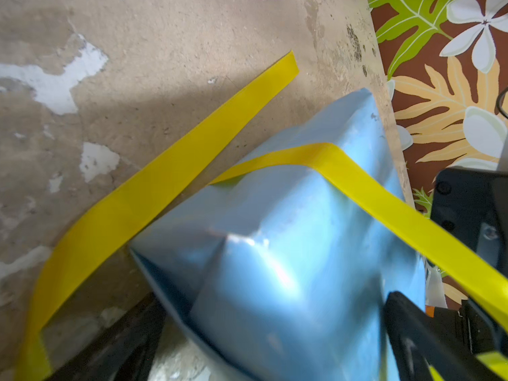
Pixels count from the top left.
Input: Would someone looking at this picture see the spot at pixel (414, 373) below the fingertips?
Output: Yes
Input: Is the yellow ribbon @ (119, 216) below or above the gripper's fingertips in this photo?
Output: Above
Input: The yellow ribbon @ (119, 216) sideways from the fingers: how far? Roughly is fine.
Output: 7 cm left
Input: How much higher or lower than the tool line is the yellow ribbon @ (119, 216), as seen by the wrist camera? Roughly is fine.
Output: 3 cm up
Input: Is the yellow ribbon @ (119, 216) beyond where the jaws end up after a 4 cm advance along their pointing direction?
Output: No
